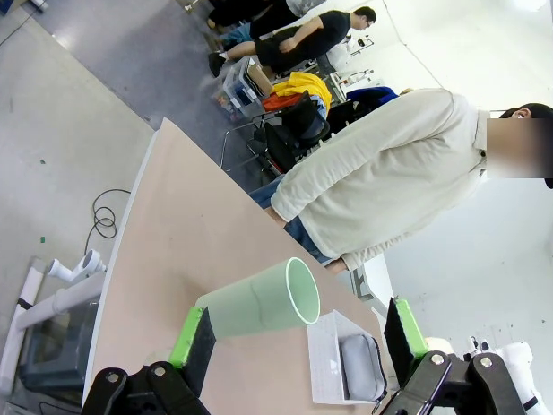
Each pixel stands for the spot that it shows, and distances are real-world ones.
how far apart the spot at pixel (454, 114) and the spot at pixel (211, 303)
A rough figure will do. Answer: about 671 millimetres
Tell me how far it is between the spot at pixel (396, 256) and the spot at pixel (240, 139). A rough figure will do. Answer: about 2196 millimetres
Can you tell how far the spot at pixel (211, 303) is from the camera? A rough figure will do. Answer: about 423 millimetres
please estimate depth for the spot at pixel (454, 114)
A rough figure will do. Answer: about 669 millimetres
Camera-to-spot at pixel (240, 139) range? A rough figure will do. Answer: about 2853 millimetres
depth from camera for the spot at pixel (230, 306)
A rough figure will do. Answer: about 399 millimetres
Compute the depth of the spot at pixel (396, 256) in camera coordinates. A rough figure will do. Answer: about 3548 millimetres
